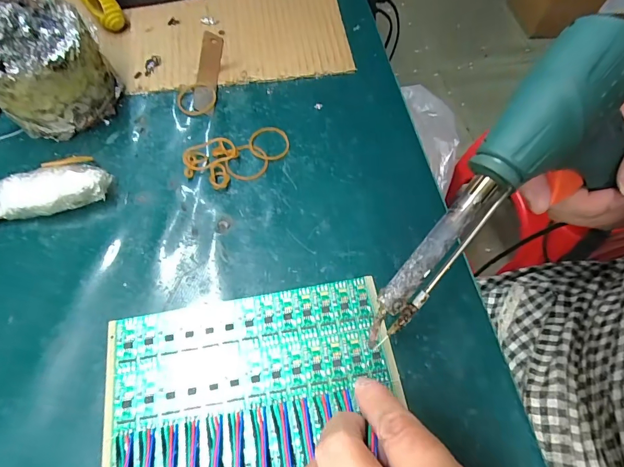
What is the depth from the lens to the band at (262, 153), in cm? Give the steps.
Opposite edges: (247, 144), (290, 144)
True size parallel to the image plane ≈ 3.3 cm
Size in pixels = 290 - 247 = 43 px
Focal length ≈ 380 px
Distance = focal length × true size / size in pixels = 380 × 3.3 / 43 = 29.2 cm
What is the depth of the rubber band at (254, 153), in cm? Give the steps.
Opposite edges: (225, 163), (269, 163)
True size parallel to the image plane ≈ 3.3 cm
Size in pixels = 269 - 225 = 44 px
Distance = focal length × true size / size in pixels = 380 × 3.3 / 44 = 28.5 cm
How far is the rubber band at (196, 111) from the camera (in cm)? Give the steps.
Opposite edges: (176, 100), (216, 100)
True size parallel to the image plane ≈ 3.3 cm
Size in pixels = 216 - 176 = 40 px
Distance = focal length × true size / size in pixels = 380 × 3.3 / 40 = 31.4 cm
